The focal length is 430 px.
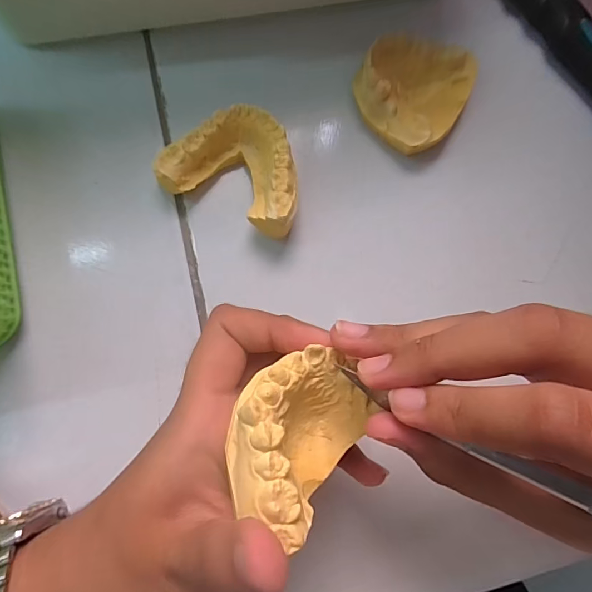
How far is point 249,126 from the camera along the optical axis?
0.696 feet

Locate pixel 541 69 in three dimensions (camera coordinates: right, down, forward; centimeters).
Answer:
(14.5, -13.4, 25.3)

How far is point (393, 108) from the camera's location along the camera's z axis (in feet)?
0.733

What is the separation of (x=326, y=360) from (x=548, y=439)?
0.224ft

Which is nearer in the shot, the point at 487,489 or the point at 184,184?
the point at 487,489

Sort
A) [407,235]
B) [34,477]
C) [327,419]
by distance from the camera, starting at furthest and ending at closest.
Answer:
[407,235] → [34,477] → [327,419]

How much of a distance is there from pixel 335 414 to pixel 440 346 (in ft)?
0.166

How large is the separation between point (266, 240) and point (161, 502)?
13.2cm

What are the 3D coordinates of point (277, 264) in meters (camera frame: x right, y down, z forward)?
(-0.009, -0.017, 0.222)

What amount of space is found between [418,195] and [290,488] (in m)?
0.176

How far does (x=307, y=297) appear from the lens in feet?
0.731

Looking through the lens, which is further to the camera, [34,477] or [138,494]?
[34,477]

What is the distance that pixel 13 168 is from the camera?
0.214 metres

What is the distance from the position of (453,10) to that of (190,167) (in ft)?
0.618

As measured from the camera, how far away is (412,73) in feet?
0.775

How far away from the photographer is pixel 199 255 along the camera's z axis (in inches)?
8.61

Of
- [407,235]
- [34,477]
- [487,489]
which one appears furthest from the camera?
[407,235]

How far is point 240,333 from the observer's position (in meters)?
0.148

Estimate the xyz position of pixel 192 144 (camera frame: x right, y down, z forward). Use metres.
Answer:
(-0.050, -0.073, 0.206)

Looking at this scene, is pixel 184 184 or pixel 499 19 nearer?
pixel 184 184

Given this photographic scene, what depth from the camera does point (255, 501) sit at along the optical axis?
0.380 feet

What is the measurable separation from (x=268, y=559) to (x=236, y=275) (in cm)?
15.0

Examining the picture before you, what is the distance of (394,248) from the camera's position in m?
0.233
